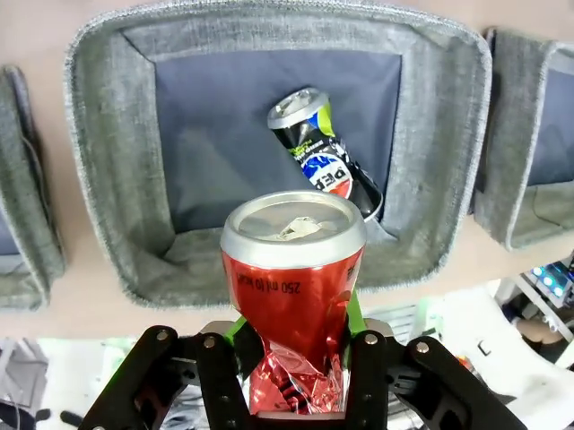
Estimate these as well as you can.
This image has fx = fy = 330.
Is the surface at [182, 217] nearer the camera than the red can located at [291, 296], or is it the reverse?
The red can located at [291, 296].

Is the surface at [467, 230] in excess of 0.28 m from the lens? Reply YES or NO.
YES.

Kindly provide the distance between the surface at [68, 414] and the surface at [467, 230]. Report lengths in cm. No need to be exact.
65 cm.

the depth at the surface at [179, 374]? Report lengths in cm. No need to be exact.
10 cm.

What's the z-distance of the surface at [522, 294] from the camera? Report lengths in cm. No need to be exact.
193 cm.

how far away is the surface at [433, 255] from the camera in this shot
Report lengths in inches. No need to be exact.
11 in.

